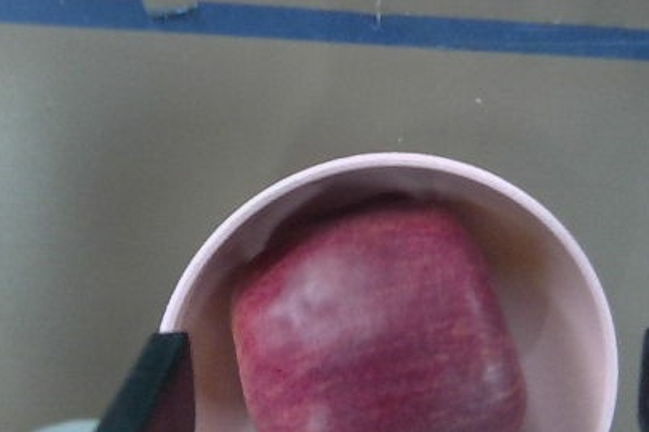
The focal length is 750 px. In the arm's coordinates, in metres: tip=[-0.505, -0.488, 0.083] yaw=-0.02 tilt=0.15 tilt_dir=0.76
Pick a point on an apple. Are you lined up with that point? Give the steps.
Apple: at (384, 381)
Spot straight below the gripper: (401, 329)
Error right in the picture ~ -0.004 m
Error up in the picture ~ -0.012 m
Picture right, in the arm's axes = (cos(yaw), sin(yaw)) = (cos(-0.02), sin(-0.02)) = (1.000, -0.020)
Picture up, in the arm's axes = (-sin(yaw), cos(yaw)) = (0.020, 1.000)
Move = error right * picture right + error up * picture up = -0.004 * (1.000, -0.020) + (-0.012) * (0.020, 1.000) = (-0.004, -0.012) m
Goal = tip + move = (-0.505, -0.488) + (-0.004, -0.012) = (-0.509, -0.500) m
Length of the move = sqrt((-0.004)**2 + (-0.012)**2) = 0.013 m
Lined up (within 0.02 m)? 0.013 < 0.02, so yes
